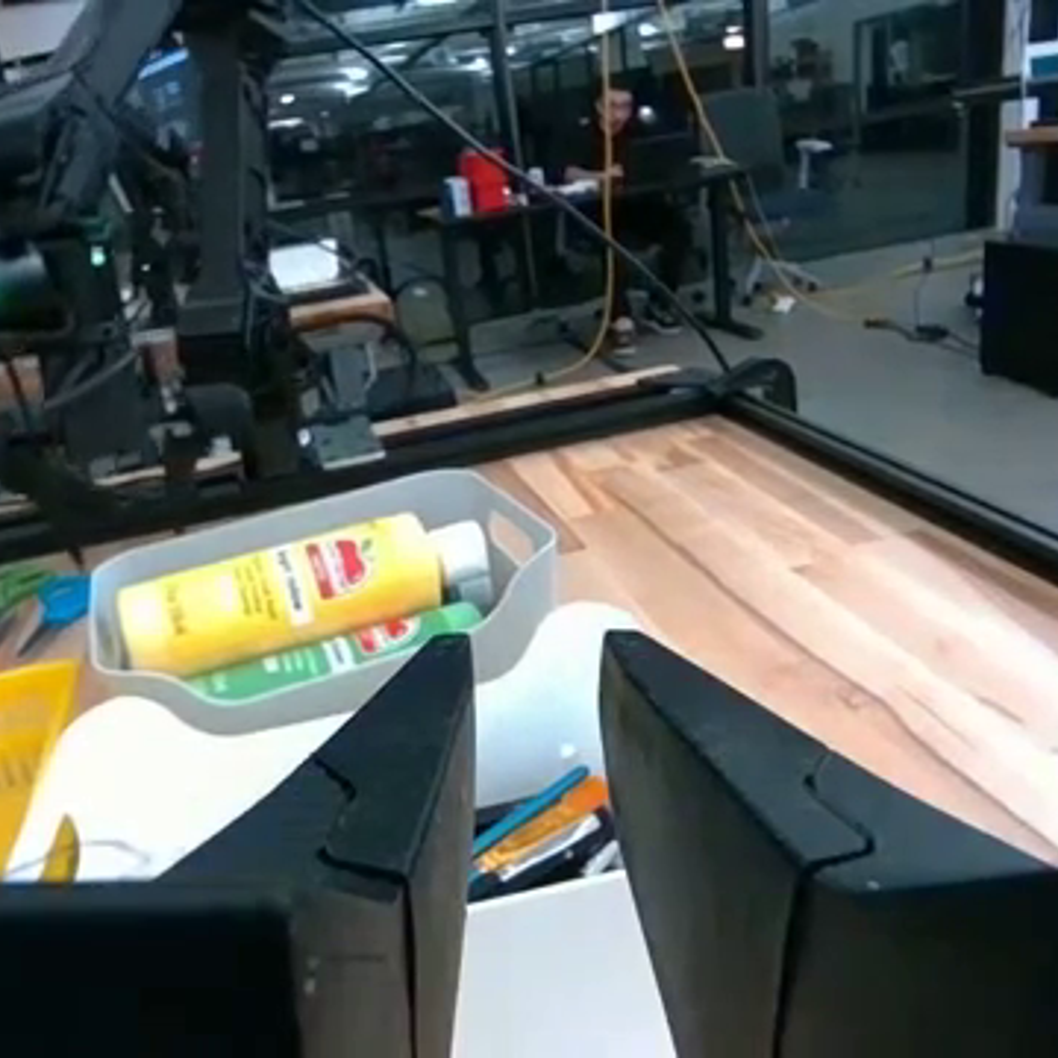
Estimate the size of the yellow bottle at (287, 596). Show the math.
Physical size ≈ 16.3 cm
Opposite edges: (122, 633), (486, 553)
Apparent size = sqrt((486 - 122)^2 + (633 - 553)^2) = 373 px
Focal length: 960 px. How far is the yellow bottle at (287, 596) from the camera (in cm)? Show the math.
Distance from the camera = focal length * physical size / apparent size = 960 * 16.3 / 373 = 42.0 cm
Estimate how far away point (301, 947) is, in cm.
3.6
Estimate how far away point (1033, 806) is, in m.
0.333
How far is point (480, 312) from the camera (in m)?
4.517
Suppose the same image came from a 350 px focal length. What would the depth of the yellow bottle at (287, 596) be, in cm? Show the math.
Distance from the camera = focal length * physical size / apparent size = 350 * 16.3 / 373 = 15.3 cm
